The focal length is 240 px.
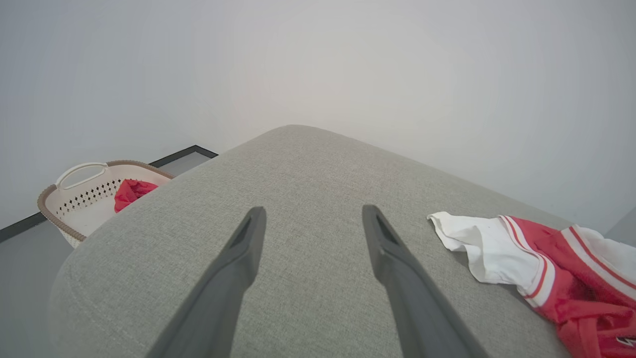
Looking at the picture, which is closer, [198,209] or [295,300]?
[295,300]

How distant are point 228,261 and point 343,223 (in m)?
0.225

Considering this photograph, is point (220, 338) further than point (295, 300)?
No

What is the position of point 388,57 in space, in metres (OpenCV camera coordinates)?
(0.188, -0.345, 0.631)

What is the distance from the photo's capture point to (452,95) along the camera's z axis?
615 mm

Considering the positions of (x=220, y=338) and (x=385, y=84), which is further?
(x=385, y=84)

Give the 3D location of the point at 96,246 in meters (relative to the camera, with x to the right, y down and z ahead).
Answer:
(-0.222, 0.058, 0.237)

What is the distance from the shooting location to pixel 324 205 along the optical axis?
12.39 inches

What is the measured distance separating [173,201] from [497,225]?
1.404 ft

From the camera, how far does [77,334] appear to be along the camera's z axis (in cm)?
19.1

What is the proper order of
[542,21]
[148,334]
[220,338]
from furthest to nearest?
[542,21] → [148,334] → [220,338]

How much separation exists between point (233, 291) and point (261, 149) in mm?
382

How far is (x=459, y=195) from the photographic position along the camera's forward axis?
40.2 cm

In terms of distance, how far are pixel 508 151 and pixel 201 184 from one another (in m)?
0.727

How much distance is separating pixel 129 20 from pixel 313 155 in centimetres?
68.0

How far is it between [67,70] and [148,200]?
56.5cm

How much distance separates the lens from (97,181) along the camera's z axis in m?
0.635

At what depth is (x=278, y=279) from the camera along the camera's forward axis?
0.741 ft

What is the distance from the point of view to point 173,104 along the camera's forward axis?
883 mm

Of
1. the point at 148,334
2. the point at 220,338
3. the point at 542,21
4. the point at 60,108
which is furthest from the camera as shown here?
the point at 60,108

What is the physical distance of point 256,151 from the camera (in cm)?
42.3

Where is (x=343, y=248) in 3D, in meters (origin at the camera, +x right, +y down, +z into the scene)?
(0.028, 0.063, 0.263)

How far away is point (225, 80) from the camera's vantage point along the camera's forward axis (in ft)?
2.776
